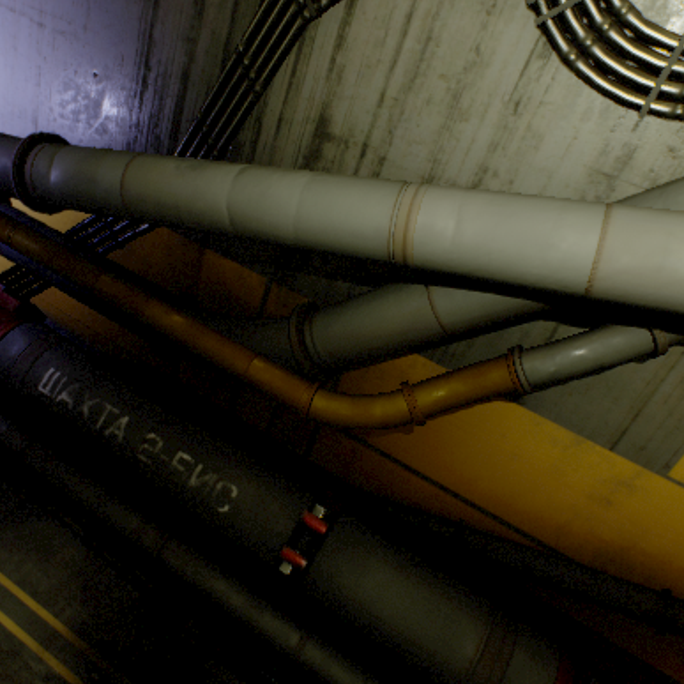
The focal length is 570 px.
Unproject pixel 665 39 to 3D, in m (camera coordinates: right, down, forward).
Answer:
(1.82, -1.73, 3.42)

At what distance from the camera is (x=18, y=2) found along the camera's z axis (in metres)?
5.06

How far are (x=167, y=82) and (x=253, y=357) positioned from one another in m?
2.61

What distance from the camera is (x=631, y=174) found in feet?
12.4

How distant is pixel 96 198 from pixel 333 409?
7.53 ft

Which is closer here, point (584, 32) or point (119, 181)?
point (584, 32)

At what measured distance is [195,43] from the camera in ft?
14.9

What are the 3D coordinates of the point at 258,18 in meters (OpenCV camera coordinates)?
(-0.65, -2.46, 4.22)

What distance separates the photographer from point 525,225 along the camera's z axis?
2980mm

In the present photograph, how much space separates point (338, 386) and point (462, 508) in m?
1.50

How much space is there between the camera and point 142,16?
4.64 metres

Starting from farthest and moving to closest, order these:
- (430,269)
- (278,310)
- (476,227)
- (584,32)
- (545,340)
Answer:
(278,310), (545,340), (584,32), (430,269), (476,227)

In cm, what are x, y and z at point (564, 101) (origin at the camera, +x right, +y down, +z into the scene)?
(140, -154, 378)

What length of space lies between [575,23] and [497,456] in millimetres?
3115

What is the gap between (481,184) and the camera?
4126 millimetres

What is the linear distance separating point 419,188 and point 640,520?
312 centimetres

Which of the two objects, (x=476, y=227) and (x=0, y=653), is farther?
(x=0, y=653)

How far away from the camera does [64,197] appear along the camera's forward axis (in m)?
4.07

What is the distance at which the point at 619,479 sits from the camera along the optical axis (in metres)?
4.49

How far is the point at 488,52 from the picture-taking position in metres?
3.83

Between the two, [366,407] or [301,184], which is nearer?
[301,184]

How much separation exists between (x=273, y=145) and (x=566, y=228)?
260cm

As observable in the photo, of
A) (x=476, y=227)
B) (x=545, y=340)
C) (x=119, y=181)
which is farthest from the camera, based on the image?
(x=545, y=340)
